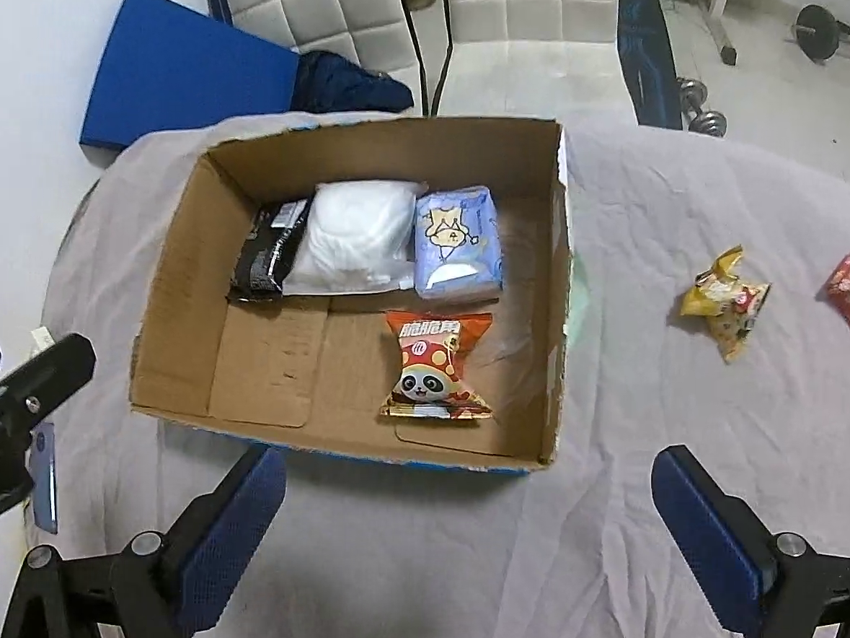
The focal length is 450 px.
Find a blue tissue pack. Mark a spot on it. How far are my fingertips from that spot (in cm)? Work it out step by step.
Where the fingertips would meet: at (467, 442), depth ≈ 12.9 cm
Blue tissue pack: at (456, 246), depth ≈ 36.3 cm
Ahead = object depth − fingertip depth = 36.3 − 12.9 = 23.4 cm
Right of the fingertips ≈ -0.7 cm
Down from the fingertips ≈ -9.7 cm
Total distance = √(ahead² + right² + down²) = √(23.4² + (-0.7)² + (-9.7)²) = 25.3 cm
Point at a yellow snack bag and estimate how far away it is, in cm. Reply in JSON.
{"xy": [727, 307], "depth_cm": 32.4}
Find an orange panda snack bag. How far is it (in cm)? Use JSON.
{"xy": [435, 369], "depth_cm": 30.9}
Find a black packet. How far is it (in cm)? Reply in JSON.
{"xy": [265, 260], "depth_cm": 37.8}
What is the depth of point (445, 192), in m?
0.401
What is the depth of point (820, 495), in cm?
28.8
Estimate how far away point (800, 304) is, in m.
0.345
